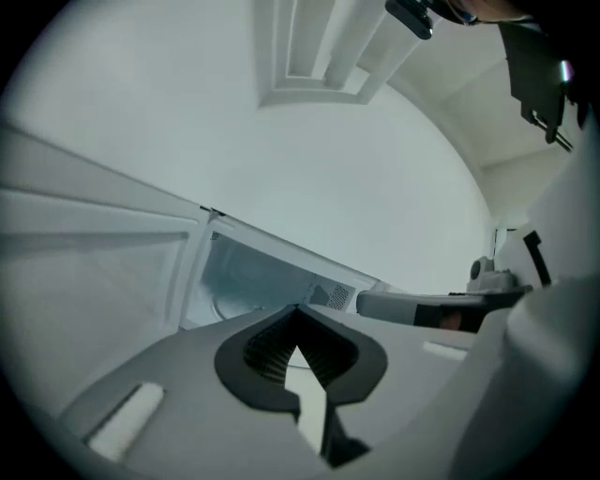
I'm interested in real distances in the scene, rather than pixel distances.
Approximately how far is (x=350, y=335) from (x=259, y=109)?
2.943 feet

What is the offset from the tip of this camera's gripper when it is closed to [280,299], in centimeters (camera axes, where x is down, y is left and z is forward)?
(16.1, 6.9, 35.9)

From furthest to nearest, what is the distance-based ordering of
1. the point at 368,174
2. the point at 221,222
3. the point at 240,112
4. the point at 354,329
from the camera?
the point at 368,174 → the point at 240,112 → the point at 221,222 → the point at 354,329

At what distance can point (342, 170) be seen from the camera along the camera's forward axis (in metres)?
0.615

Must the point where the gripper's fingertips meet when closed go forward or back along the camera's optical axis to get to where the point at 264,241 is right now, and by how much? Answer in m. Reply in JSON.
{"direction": "forward", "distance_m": 0.107}

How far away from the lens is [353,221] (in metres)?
0.614

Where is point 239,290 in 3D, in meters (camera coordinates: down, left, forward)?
(0.166, 0.188, 0.420)

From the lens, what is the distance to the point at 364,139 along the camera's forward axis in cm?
64.7

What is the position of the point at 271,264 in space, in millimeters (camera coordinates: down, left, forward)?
(90, 91, 470)

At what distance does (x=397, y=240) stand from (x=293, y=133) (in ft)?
2.452

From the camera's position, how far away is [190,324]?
19.3 centimetres

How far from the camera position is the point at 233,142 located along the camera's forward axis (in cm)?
52.3

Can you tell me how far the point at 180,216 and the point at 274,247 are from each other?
0.442ft

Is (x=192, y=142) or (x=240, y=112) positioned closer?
(x=192, y=142)

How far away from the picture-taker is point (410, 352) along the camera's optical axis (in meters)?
0.038

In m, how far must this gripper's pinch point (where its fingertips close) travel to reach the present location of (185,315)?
0.234

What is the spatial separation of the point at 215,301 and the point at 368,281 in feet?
1.122

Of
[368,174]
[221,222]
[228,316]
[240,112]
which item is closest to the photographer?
[221,222]

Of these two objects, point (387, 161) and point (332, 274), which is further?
point (387, 161)

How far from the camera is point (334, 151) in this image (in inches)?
24.11

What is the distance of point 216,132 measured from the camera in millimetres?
394

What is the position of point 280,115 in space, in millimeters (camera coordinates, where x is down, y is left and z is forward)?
(-617, 88, 578)

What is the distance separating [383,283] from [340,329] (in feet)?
0.750

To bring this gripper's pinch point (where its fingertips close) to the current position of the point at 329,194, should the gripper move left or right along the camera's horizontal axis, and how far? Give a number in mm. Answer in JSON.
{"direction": "right", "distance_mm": 129}

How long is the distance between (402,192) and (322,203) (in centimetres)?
50.0

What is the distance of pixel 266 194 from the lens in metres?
0.559

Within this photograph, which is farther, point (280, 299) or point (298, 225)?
point (298, 225)
